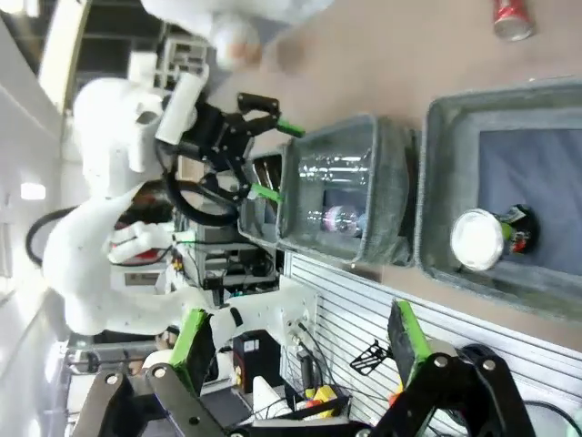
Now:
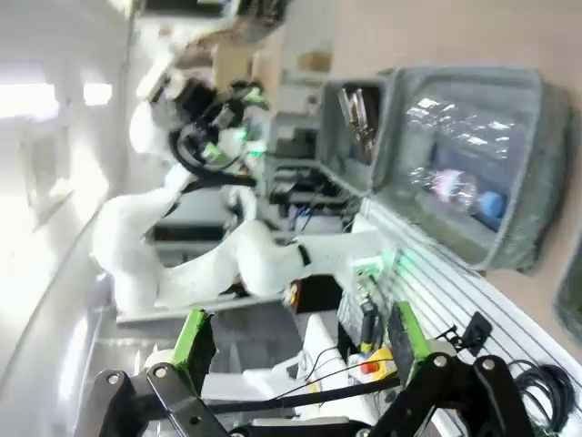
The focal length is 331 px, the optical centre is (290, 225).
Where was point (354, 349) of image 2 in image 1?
[298, 396]
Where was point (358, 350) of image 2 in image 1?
[303, 398]
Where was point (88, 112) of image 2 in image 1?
[26, 211]
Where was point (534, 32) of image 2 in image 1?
[384, 86]
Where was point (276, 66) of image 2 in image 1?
hidden
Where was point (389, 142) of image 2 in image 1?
[289, 196]
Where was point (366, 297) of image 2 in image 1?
[300, 344]
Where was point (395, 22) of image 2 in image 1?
[288, 103]
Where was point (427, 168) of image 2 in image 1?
[321, 211]
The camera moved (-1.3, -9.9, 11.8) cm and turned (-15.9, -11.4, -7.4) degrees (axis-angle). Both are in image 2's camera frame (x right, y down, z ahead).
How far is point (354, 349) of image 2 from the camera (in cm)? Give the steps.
In image 1: (298, 396)
Lens distortion: too large to triangulate
Depth ≈ 103.6 cm
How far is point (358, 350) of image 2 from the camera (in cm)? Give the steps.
In image 1: (303, 398)
Lens distortion: too large to triangulate
Depth ≈ 98.2 cm
